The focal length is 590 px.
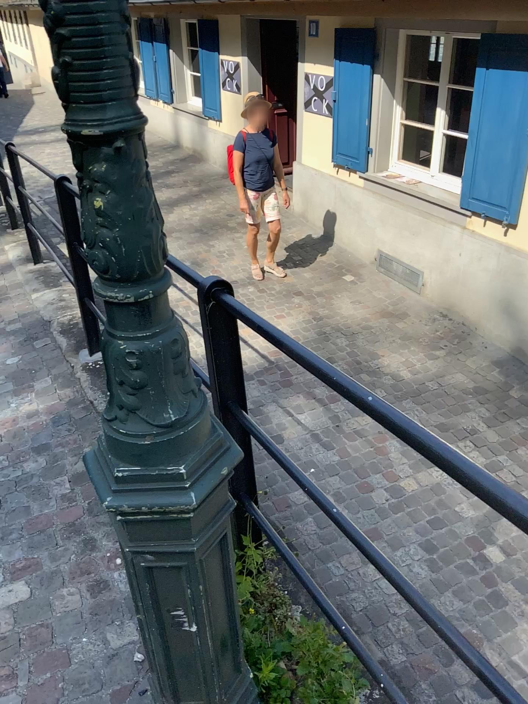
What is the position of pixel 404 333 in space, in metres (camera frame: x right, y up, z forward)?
(1.18, 0.15, 4.95)

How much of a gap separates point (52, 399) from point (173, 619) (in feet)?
6.70

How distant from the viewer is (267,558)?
1714mm

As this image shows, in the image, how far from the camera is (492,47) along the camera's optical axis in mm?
4223

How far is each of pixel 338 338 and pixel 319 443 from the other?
1335 millimetres

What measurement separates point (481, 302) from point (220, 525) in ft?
14.0

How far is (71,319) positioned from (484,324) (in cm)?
322

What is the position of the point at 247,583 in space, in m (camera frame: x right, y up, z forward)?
(-0.05, -0.67, 1.68)

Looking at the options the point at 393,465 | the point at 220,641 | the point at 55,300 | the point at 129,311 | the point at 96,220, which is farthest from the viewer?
the point at 55,300

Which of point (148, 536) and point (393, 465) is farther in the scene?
point (393, 465)

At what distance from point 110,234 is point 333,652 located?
126 cm

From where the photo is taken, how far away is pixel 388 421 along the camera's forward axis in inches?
34.1

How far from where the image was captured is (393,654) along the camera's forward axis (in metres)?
2.70

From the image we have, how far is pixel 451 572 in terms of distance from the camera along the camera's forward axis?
3096mm

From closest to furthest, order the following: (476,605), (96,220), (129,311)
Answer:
(96,220), (129,311), (476,605)

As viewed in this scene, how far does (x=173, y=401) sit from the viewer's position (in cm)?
89

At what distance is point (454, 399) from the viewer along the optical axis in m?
4.37

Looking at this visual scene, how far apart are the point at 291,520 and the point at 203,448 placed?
104 inches

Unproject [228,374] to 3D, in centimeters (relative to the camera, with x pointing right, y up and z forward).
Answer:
(-9, -6, 150)

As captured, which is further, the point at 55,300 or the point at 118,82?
the point at 55,300

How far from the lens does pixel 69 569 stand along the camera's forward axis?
1.92 meters

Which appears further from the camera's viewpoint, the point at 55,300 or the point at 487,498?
the point at 55,300

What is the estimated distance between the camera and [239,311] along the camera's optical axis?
4.40 ft
